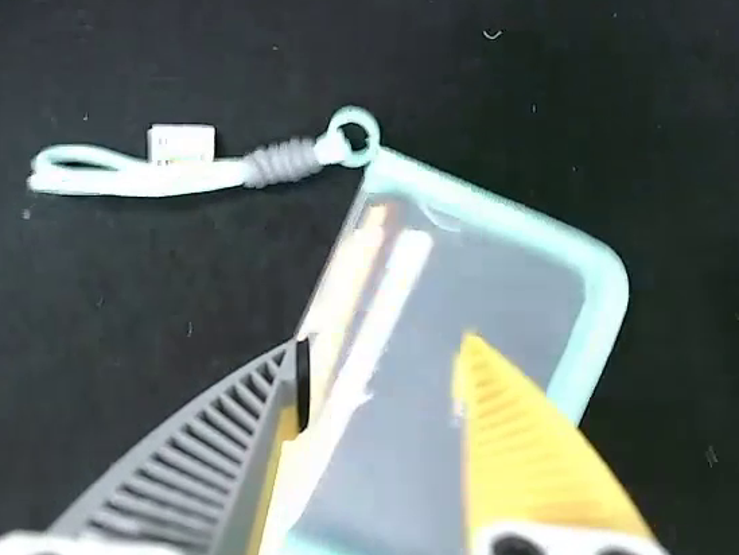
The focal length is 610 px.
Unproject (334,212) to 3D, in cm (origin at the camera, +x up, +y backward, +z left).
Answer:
(3.0, -27.8, 1.6)

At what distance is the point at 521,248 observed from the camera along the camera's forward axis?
27.9 cm

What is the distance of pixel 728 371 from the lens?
27.9 cm

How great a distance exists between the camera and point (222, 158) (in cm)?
27.7

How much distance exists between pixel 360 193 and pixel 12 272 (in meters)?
0.163

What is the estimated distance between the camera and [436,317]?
0.260 metres

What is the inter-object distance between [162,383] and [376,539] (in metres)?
0.116

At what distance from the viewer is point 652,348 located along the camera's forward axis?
27.9 centimetres

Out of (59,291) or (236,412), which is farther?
(59,291)

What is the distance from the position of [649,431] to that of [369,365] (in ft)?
0.417

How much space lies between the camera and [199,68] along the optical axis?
278mm

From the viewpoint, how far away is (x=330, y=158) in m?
0.275

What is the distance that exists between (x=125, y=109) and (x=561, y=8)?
205mm

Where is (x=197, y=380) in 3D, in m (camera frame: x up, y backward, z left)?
(-0.047, -0.275, 0.078)

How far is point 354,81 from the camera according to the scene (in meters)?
0.279

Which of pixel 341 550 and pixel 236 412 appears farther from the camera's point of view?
pixel 341 550

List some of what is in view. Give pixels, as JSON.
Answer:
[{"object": "pale cord", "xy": [124, 167]}]
